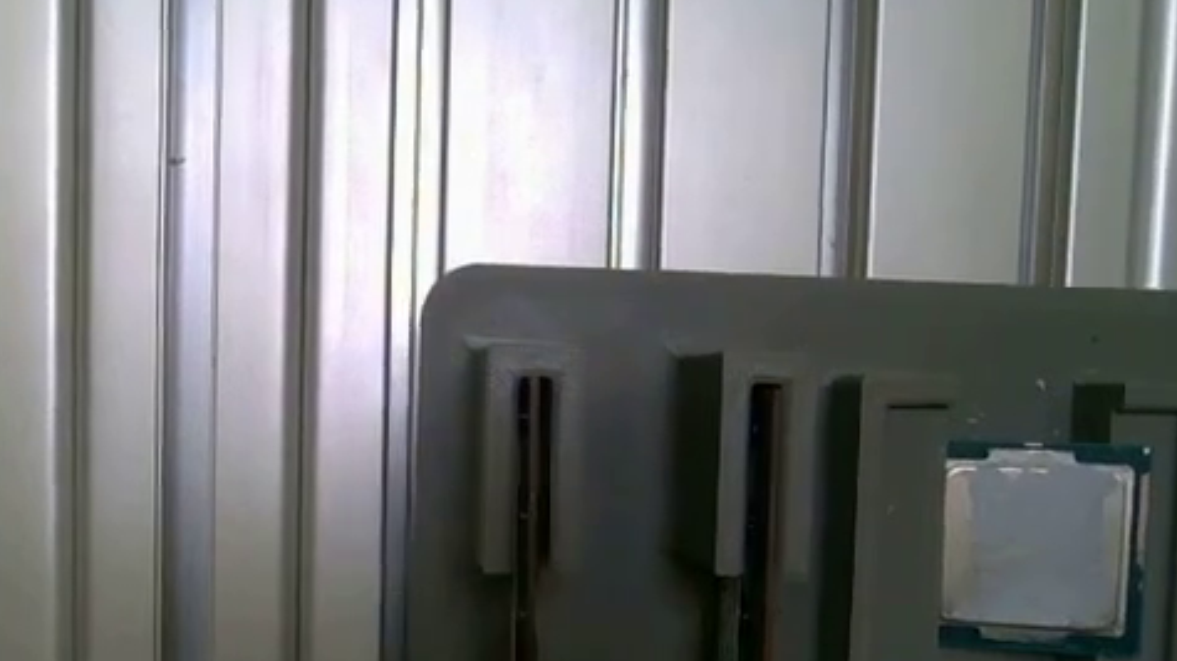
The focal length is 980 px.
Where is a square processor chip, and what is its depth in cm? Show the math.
Pixel: (1041, 543)
Edge pixels: (1041, 652), (1047, 447)
Size in the image = sqrt((1047 - 1041)^2 + (652 - 447)^2) = 205 px
Real size ≈ 3.6 cm
Depth = focal length * real size / size in the image = 980 * 3.6 / 205 = 17.2 cm
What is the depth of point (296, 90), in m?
0.168
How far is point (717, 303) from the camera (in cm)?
16.8
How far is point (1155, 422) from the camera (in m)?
0.168
